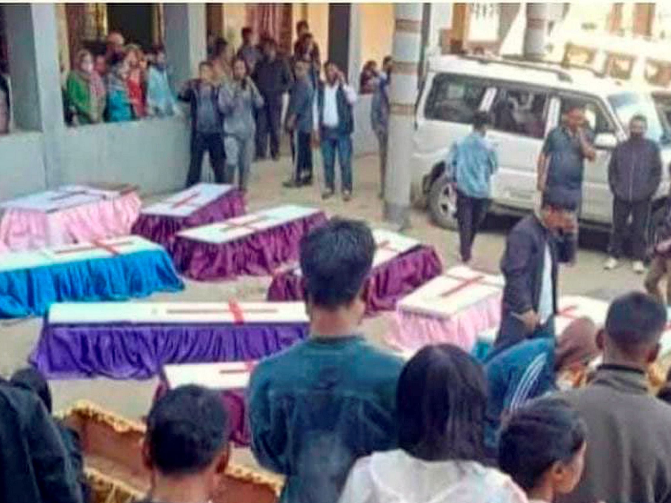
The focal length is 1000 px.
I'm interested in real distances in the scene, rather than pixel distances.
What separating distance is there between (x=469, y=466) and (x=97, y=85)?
10214 millimetres

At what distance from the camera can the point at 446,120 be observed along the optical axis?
435 inches

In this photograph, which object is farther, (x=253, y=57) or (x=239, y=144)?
(x=253, y=57)

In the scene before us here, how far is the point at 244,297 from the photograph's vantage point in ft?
28.6

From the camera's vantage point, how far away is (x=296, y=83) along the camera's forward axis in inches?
485

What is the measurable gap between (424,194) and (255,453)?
360 inches

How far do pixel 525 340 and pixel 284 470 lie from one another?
2087 mm

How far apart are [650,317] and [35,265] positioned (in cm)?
601

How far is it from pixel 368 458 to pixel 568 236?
501 centimetres

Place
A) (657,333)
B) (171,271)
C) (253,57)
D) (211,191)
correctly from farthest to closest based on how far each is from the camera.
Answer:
(253,57), (211,191), (171,271), (657,333)

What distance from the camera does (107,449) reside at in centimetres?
547

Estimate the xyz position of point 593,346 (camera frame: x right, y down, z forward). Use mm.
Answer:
(969, 355, 3737)

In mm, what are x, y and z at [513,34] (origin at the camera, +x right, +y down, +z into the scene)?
(3344, -4080, 18734)

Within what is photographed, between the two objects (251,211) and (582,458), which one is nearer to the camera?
(582,458)

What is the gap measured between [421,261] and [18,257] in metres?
3.40

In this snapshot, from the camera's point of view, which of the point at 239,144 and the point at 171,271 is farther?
the point at 239,144

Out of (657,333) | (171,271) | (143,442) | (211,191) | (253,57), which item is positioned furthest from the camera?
(253,57)

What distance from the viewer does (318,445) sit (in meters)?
2.46

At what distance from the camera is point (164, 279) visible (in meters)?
8.81

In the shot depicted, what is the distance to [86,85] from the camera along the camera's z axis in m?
11.4

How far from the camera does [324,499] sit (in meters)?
2.45

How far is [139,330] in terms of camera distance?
693 centimetres

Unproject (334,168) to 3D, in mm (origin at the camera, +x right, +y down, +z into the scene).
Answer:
(-7, -1072, 12893)
